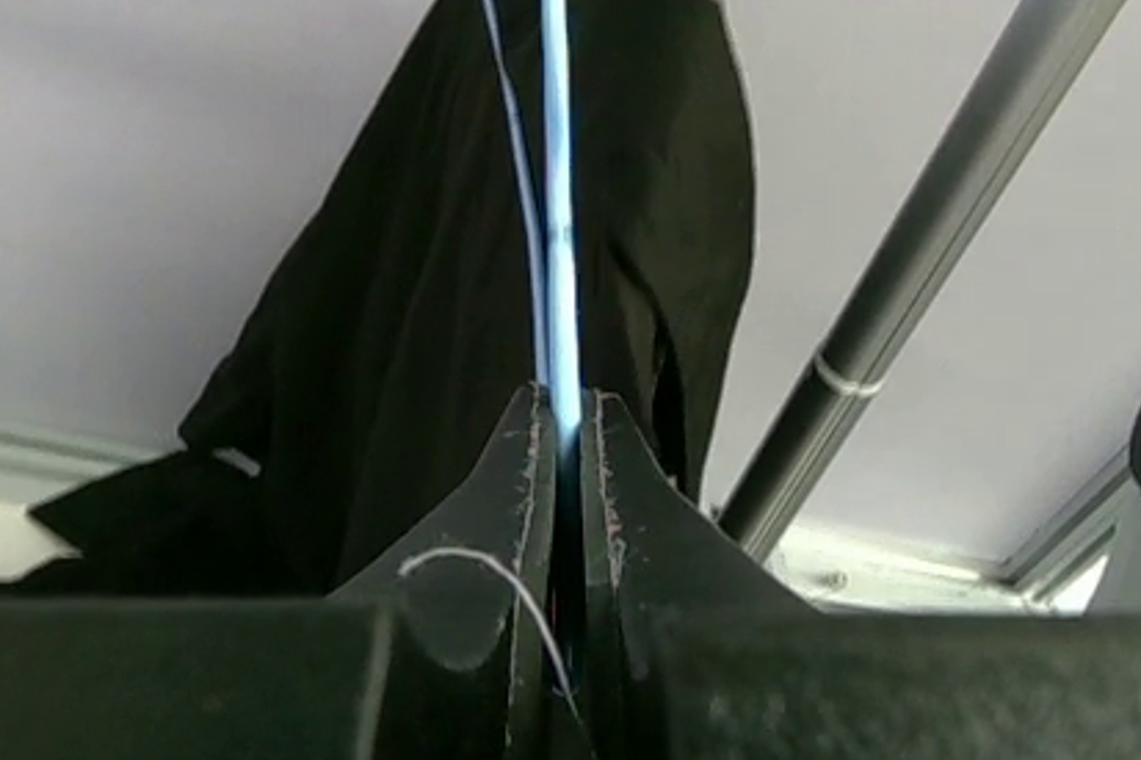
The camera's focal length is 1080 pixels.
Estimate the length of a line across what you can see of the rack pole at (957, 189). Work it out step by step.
Physical size ≈ 1.9 cm
Opposite edges: (923, 169), (990, 209)
Size in the image = √((990 - 923)² + (209 - 169)²) = 78 px
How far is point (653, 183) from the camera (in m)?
0.194
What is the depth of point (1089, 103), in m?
0.541
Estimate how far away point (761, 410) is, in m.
0.681
